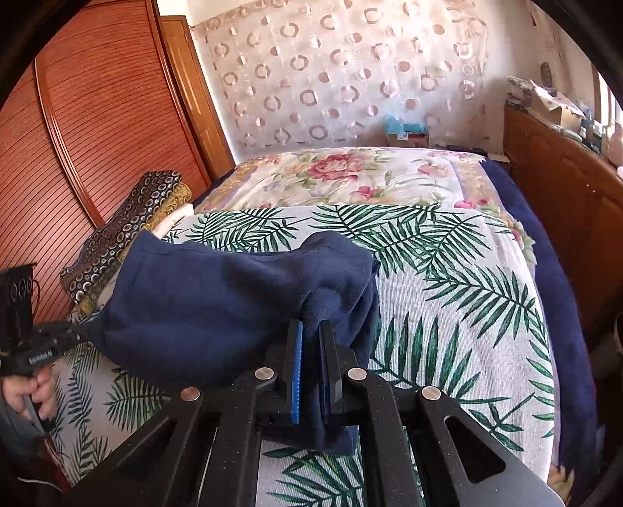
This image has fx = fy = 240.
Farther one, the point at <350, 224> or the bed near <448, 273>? point at <350, 224>
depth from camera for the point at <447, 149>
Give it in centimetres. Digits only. 138.3
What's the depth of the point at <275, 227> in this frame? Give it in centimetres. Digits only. 29.2
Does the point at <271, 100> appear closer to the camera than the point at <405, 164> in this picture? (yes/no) no
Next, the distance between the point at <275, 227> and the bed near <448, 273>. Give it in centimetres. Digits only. 19.9
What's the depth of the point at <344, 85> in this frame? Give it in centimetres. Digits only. 129.5
